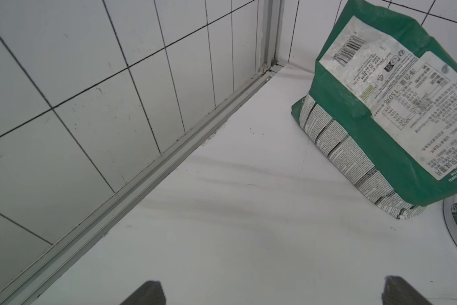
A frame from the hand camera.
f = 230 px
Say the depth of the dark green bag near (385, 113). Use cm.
Its depth is about 24.7 centimetres.
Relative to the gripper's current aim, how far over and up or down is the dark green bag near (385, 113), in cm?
Go 13.6 centimetres to the right and 1.7 centimetres up.
